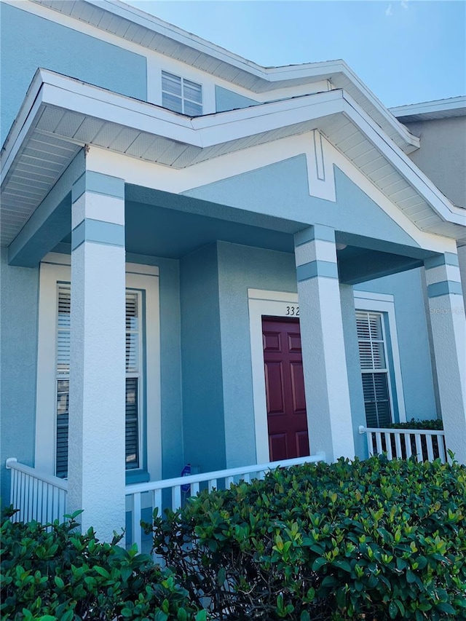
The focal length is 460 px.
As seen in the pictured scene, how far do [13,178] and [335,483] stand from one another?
126 inches

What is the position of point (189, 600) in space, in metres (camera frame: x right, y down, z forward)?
(-0.20, 1.36, 2.14)

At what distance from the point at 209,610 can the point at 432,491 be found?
4.98ft

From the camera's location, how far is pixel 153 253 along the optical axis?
569 cm

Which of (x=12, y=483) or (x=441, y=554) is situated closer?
(x=441, y=554)

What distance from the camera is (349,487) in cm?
281

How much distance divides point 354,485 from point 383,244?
2934 millimetres

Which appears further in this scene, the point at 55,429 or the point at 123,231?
the point at 55,429

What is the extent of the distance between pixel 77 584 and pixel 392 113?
10.0 meters

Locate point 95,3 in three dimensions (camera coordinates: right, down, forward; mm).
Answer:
(-1618, -3604, 5344)

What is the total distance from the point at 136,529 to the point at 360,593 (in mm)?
1477

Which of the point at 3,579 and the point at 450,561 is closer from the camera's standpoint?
the point at 3,579

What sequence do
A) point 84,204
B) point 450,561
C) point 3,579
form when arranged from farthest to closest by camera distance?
point 84,204 > point 450,561 > point 3,579

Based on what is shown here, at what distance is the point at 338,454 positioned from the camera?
3.90 m

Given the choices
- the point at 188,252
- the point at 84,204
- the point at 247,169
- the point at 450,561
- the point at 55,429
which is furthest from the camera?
the point at 188,252

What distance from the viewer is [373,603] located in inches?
82.7

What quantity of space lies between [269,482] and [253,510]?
1.94ft

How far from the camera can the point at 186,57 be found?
6.27 m

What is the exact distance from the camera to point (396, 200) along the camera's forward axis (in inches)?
196

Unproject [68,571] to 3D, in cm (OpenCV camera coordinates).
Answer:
(-69, 109, 190)

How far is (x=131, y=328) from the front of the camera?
561 cm

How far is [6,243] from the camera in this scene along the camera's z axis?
4695mm

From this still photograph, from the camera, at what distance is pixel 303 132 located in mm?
4289
